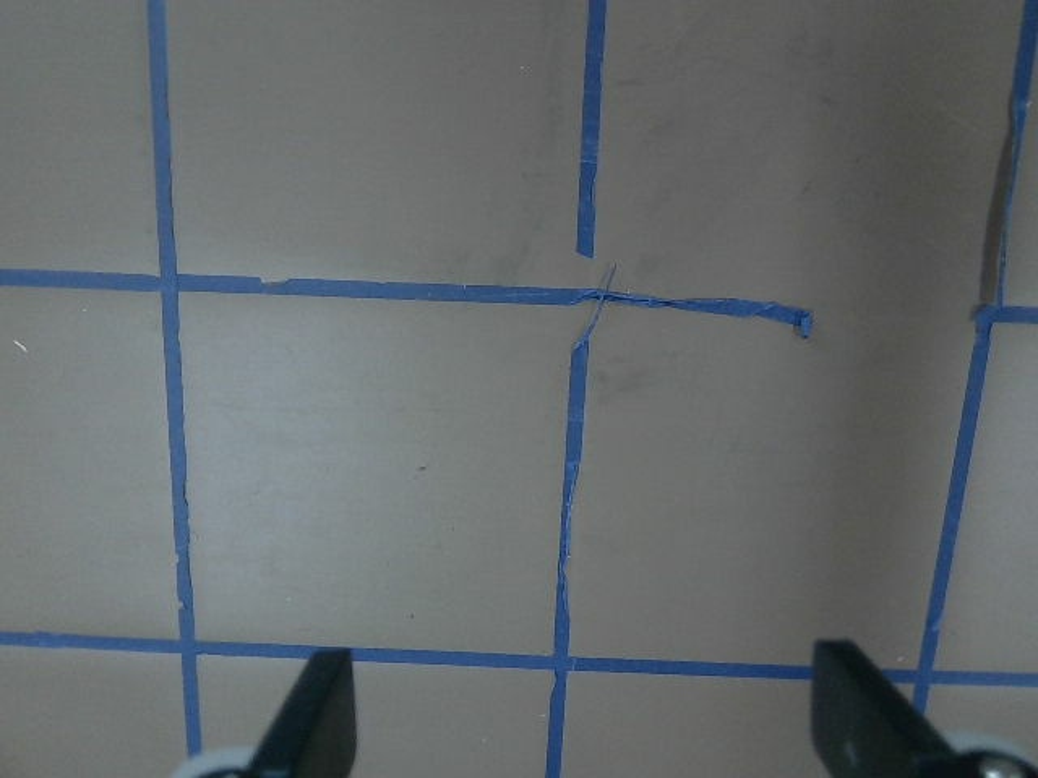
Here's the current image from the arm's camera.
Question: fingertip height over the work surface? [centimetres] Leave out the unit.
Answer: 29.8

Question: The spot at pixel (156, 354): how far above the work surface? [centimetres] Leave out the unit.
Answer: 0.0

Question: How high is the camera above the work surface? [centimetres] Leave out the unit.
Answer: 44.3

